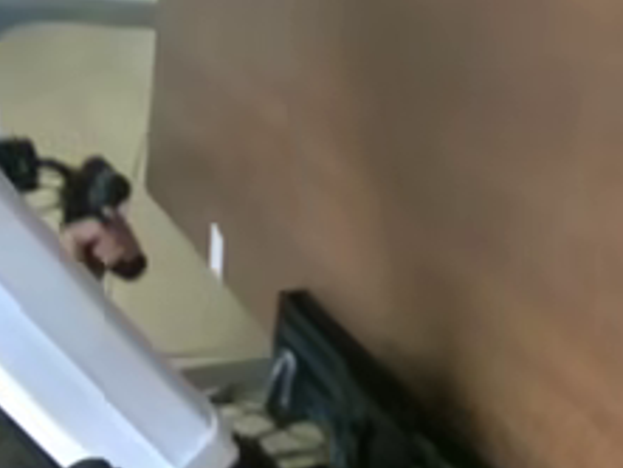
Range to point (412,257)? That's 52.8 cm.
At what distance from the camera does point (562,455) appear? Around 42.2 cm.
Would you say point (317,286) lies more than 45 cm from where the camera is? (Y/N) Y.
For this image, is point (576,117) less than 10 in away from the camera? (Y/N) N.
